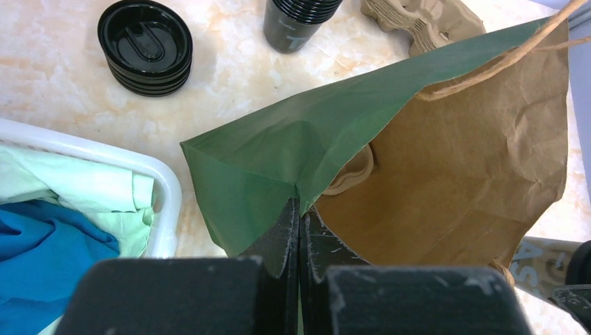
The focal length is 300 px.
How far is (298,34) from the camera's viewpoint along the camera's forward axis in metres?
0.379

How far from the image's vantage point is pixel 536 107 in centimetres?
21.0

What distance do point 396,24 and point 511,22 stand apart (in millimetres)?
343

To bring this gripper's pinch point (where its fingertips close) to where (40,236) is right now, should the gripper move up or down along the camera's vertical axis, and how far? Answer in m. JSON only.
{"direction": "down", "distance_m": 0.036}

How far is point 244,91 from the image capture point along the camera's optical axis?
409 mm

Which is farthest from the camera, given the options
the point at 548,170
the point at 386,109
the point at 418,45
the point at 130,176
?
the point at 418,45

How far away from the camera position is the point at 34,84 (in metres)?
0.332

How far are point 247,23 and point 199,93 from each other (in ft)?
0.425

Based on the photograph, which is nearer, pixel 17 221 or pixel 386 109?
pixel 386 109

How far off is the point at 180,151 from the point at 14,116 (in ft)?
0.564

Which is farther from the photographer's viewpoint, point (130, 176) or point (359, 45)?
point (359, 45)

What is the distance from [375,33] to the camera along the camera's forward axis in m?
0.498

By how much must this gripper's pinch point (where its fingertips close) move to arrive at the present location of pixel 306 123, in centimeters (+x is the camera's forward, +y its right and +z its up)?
(0.4, 0.3, 4.2)

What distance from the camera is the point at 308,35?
385 mm

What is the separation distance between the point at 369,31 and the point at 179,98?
32.1 centimetres

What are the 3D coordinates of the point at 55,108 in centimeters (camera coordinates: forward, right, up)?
(33.5, -27.6, 6.6)

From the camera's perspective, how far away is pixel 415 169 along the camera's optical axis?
0.291m

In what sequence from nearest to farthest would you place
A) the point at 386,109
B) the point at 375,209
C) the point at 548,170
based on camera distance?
1. the point at 386,109
2. the point at 548,170
3. the point at 375,209

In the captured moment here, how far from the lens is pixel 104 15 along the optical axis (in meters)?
0.301

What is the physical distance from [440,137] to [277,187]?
0.176m

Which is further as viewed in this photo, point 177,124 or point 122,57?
point 177,124

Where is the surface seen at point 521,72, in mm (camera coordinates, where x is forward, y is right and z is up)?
(208, 154, 66)

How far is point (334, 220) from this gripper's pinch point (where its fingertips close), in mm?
169

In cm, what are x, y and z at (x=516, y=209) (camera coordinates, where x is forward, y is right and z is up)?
(22.1, 16.0, -3.1)

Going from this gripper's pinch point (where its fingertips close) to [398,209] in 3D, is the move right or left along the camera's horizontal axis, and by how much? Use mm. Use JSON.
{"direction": "right", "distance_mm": 91}

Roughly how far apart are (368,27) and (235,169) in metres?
0.425

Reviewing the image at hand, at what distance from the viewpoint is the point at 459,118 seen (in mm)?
241
